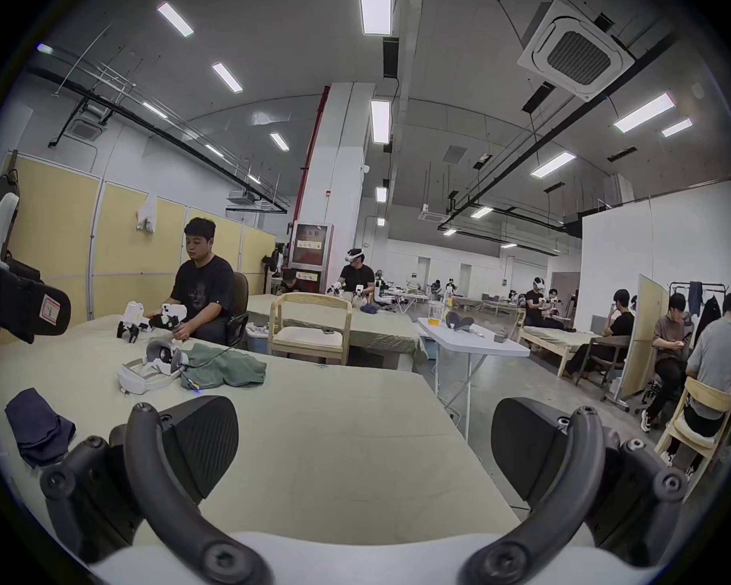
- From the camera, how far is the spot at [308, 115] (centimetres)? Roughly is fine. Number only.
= 450
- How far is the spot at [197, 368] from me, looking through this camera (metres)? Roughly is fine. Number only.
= 0.67
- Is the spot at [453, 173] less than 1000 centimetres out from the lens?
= yes
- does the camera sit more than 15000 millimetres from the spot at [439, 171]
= no
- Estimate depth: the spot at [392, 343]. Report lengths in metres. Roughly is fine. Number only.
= 1.82
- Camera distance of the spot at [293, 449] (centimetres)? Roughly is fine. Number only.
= 46
